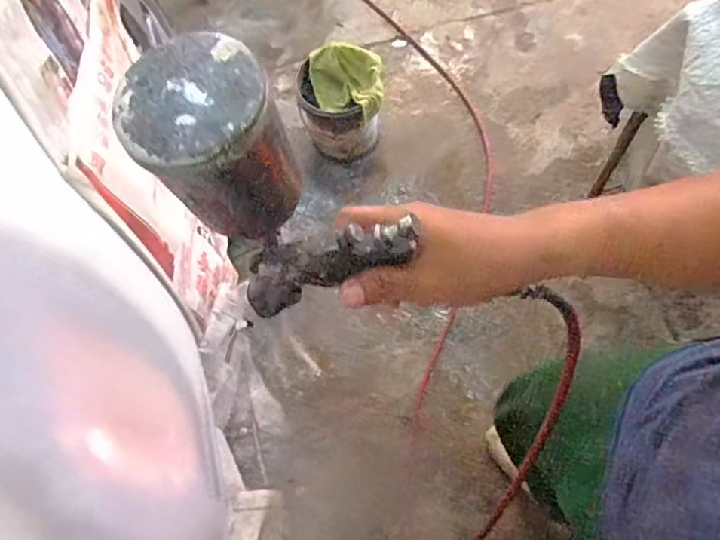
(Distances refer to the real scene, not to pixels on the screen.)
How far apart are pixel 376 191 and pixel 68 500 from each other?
4.258 feet

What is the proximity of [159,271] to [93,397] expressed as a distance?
1.089 feet

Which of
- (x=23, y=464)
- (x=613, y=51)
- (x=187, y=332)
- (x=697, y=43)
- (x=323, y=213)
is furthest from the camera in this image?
(x=613, y=51)

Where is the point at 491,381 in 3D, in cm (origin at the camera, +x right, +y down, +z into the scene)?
(33.3, 28.4, 143.8)

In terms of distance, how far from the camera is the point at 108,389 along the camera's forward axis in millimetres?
653

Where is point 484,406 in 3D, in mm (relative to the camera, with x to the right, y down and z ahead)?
(314, 345, 1430)

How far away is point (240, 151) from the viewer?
0.909 ft

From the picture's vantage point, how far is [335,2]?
2009mm

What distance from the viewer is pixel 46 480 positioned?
1.651 ft

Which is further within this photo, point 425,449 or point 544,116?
point 544,116

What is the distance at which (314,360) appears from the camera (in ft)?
4.865

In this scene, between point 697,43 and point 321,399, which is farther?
point 321,399

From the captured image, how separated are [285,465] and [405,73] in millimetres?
1253

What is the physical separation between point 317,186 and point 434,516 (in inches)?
36.54

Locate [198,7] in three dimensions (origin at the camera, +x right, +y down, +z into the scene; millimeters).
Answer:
(-620, -1008, 2202)

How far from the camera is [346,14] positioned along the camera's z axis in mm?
1987

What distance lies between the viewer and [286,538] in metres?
1.345

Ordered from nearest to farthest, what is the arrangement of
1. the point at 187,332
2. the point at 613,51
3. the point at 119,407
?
the point at 119,407 < the point at 187,332 < the point at 613,51

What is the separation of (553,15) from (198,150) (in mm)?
1971

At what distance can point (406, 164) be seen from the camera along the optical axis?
5.610ft

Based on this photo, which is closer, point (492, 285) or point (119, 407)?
point (492, 285)

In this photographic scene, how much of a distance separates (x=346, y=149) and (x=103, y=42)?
829 mm

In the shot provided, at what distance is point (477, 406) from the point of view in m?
1.434
